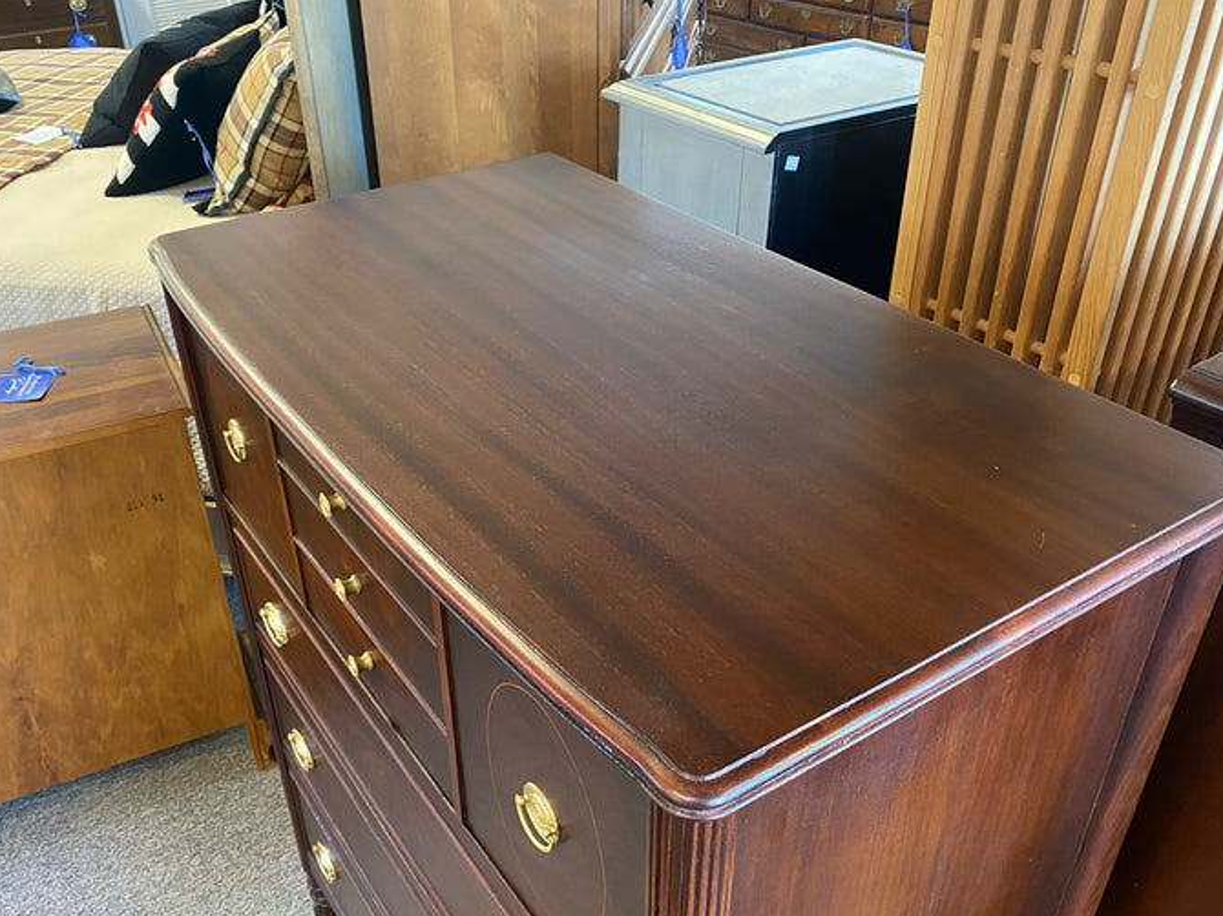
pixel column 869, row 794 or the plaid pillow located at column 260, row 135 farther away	The plaid pillow located at column 260, row 135.
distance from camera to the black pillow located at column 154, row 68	3.66 metres.
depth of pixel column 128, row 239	3.09 metres.
